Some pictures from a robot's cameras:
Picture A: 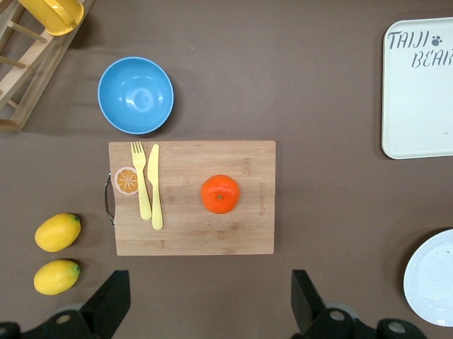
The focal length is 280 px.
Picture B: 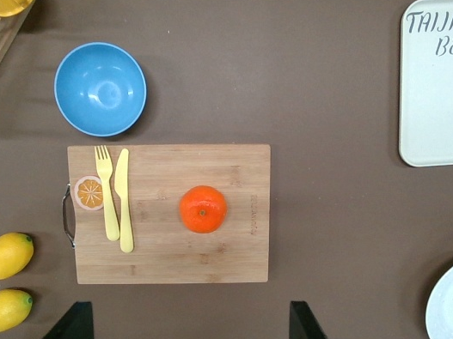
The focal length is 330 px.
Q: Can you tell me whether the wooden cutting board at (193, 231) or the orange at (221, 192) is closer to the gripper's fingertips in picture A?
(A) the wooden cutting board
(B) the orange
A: (B) the orange
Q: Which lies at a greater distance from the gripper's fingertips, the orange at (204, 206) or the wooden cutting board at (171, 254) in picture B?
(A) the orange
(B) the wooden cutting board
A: (B) the wooden cutting board
